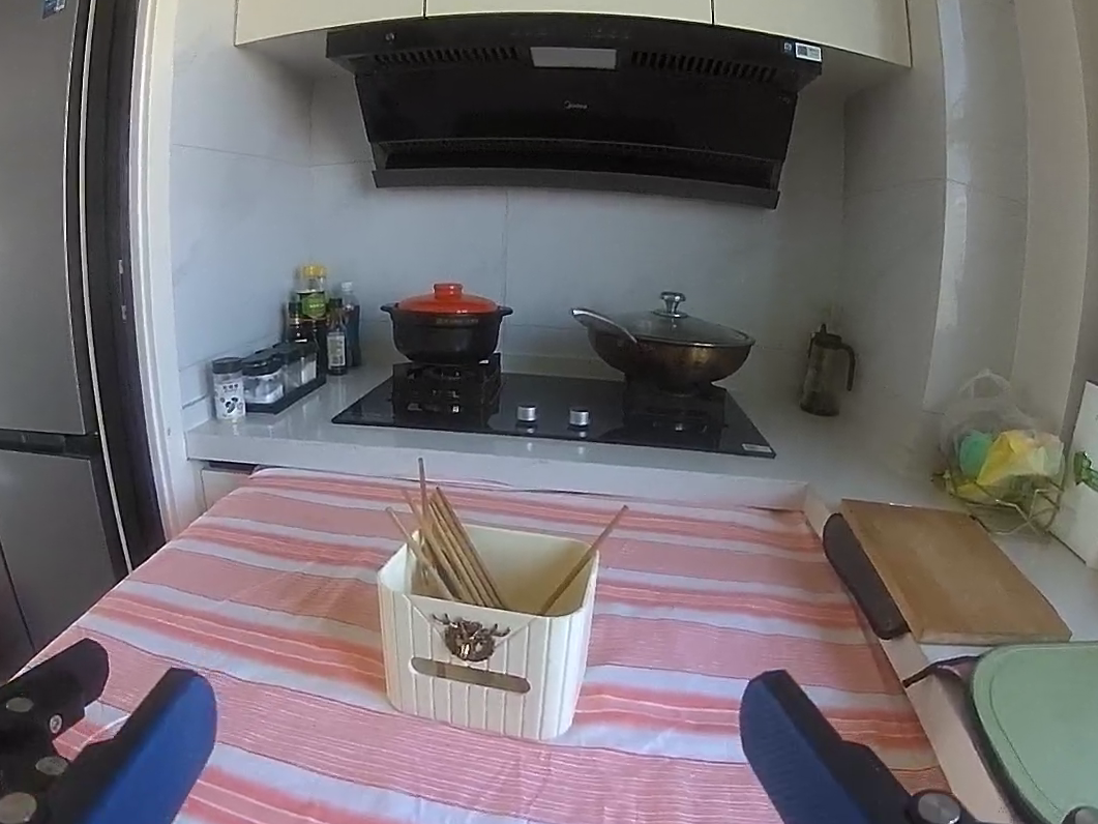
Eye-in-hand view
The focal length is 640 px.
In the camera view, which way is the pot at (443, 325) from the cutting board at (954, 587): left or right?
Left.
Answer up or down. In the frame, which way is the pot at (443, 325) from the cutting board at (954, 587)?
Up.
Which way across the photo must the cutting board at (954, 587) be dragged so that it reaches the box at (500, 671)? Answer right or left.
Left.
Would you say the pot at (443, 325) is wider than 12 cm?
Yep.
